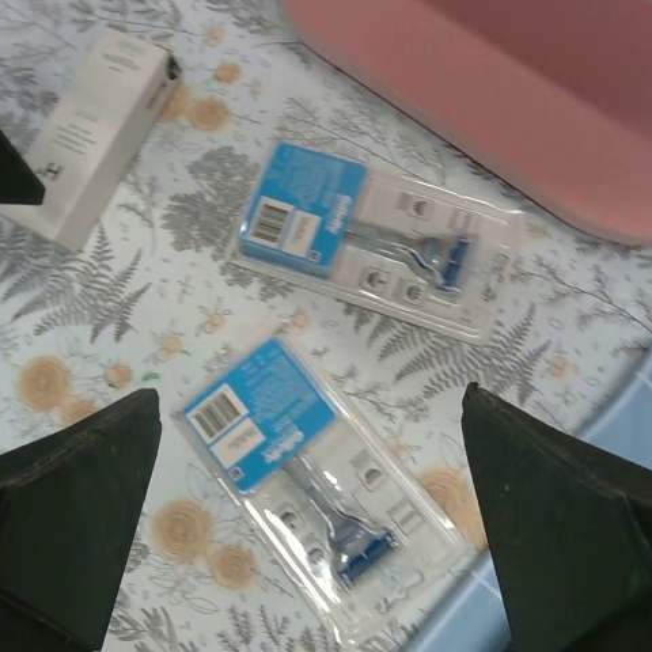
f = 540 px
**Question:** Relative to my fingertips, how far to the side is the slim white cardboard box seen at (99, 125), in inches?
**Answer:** left: 6.1 in

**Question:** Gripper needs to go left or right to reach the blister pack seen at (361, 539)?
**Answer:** right

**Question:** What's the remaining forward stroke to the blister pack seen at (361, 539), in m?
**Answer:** ~0.037 m

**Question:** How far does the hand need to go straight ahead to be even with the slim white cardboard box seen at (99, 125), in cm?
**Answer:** ~27.9 cm

